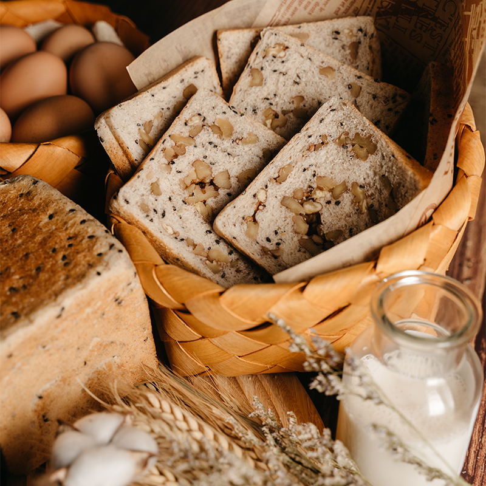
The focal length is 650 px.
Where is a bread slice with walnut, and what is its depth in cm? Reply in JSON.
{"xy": [321, 191], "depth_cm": 42.1}
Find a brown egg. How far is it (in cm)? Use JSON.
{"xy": [53, 119], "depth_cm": 47.3}
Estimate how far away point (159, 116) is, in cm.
45.8
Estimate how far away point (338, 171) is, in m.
0.421
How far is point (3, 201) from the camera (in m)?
0.396
